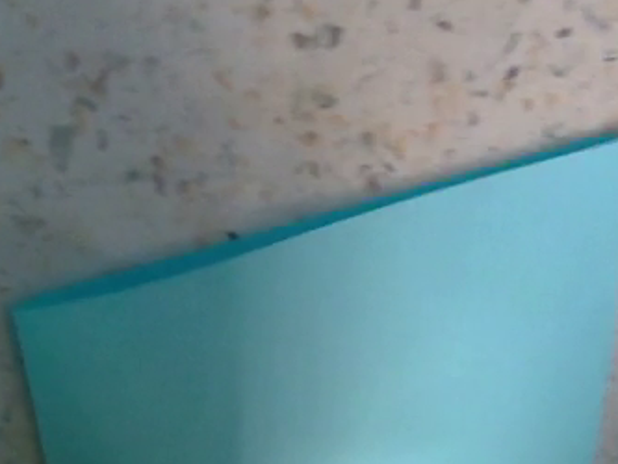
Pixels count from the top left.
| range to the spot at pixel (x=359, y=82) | 8.9 centimetres. |
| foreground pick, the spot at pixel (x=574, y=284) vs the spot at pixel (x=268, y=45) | The spot at pixel (x=268, y=45). |
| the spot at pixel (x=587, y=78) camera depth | 11.4 centimetres. |
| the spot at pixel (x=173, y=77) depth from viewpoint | 7.5 centimetres. |
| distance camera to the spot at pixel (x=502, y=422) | 12.7 centimetres. |
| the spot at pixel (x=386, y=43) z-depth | 9.0 centimetres. |
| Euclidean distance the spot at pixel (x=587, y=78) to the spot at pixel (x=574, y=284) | 3.4 centimetres. |
